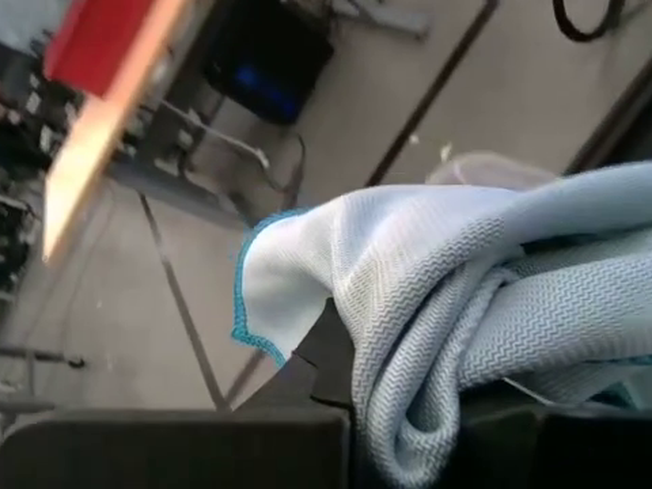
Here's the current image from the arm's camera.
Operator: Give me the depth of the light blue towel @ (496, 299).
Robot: 74 millimeters
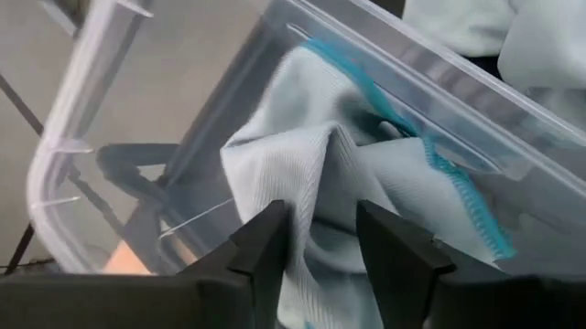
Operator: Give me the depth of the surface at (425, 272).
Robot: 62 millimeters
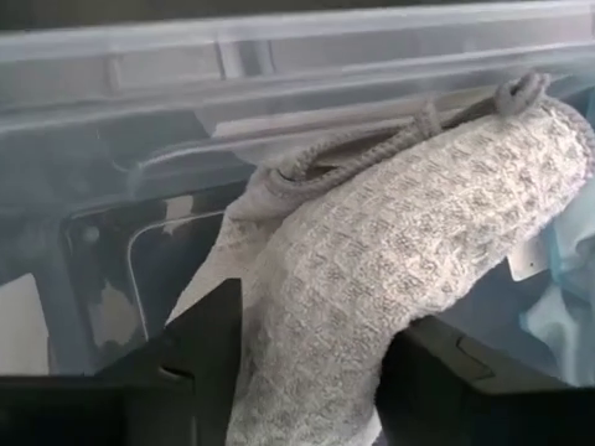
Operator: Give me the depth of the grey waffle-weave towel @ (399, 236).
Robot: 85 millimeters
